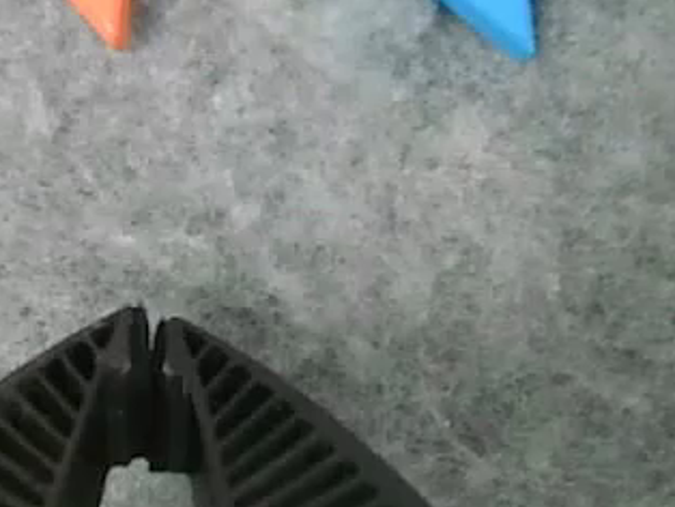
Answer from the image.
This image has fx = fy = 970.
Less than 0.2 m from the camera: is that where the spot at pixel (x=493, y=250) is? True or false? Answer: True.
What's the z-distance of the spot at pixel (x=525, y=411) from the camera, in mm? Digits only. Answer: 140
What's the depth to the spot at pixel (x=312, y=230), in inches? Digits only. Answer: 5
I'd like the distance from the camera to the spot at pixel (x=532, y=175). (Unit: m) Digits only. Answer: 0.14
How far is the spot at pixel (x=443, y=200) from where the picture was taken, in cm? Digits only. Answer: 14
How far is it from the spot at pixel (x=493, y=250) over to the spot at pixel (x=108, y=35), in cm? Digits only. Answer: 6
